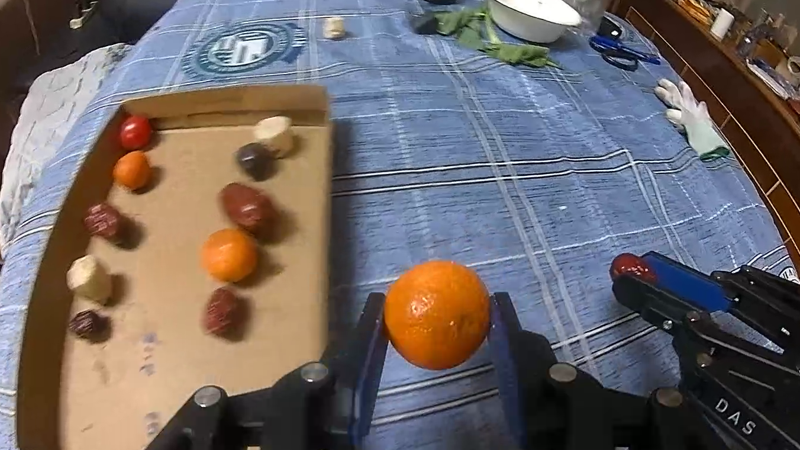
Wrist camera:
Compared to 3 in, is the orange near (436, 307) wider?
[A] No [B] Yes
[A]
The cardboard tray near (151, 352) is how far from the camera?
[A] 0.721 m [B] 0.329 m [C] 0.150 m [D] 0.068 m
[C]
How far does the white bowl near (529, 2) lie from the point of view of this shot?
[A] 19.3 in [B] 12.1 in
[A]
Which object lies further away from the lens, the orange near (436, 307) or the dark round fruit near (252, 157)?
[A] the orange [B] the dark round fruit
[B]
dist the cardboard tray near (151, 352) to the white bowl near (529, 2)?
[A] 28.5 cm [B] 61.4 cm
[B]
